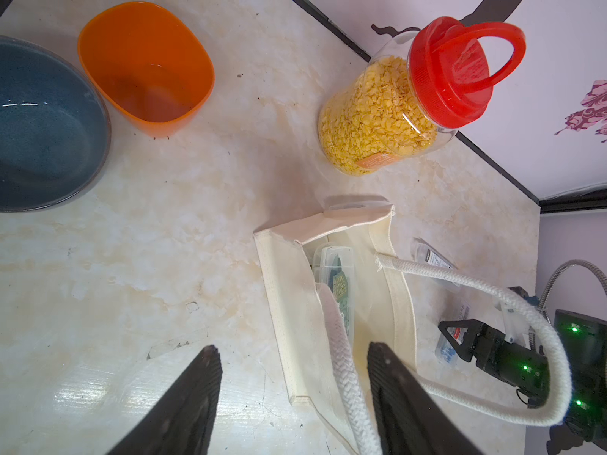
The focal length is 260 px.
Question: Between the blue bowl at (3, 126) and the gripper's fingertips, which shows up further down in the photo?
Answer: The gripper's fingertips.

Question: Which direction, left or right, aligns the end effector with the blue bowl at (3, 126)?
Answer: Left.

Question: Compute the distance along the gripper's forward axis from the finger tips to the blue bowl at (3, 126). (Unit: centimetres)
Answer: 20.2 centimetres.

